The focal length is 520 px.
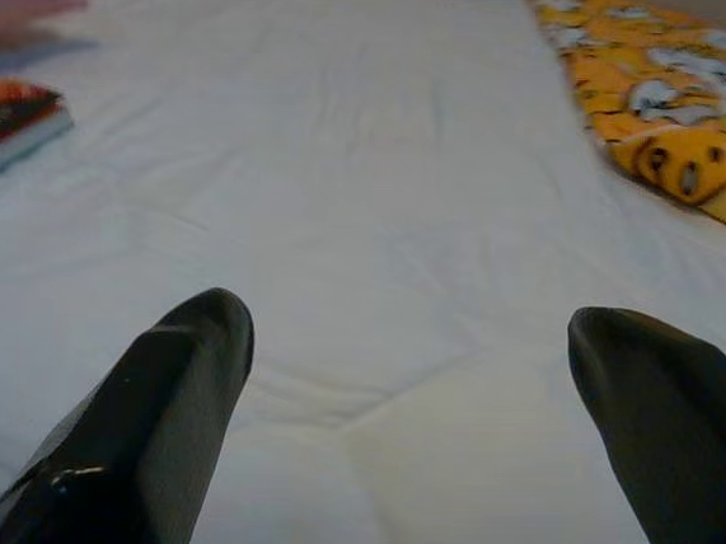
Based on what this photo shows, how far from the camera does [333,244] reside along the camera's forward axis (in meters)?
0.31

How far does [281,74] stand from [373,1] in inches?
16.06

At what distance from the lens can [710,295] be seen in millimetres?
322

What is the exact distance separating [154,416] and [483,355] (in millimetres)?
216

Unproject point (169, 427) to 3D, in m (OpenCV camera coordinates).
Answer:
(-0.024, 0.019, 0.065)

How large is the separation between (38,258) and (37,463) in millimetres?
248

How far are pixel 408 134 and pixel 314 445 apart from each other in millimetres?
301

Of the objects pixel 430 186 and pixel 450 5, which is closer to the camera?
pixel 430 186

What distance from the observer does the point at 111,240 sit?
0.29 m

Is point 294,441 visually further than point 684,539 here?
Yes

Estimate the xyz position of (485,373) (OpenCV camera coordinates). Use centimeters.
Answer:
(5.9, 4.9, 25.1)

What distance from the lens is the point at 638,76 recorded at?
0.64 metres

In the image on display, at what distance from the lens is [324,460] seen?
0.22m

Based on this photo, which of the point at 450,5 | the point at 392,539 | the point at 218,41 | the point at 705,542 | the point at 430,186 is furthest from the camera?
the point at 450,5

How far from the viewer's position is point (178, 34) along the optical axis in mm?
548

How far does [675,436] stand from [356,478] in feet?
0.54

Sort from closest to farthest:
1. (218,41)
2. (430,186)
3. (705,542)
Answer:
(705,542) → (430,186) → (218,41)

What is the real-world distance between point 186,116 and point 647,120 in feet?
1.44

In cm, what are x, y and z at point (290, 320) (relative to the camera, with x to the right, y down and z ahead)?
(-3.6, 2.5, 26.0)

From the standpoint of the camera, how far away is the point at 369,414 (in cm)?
23.1

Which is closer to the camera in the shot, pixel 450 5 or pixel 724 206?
pixel 724 206

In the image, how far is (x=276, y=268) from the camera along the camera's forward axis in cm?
28.6

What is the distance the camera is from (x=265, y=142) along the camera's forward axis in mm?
394
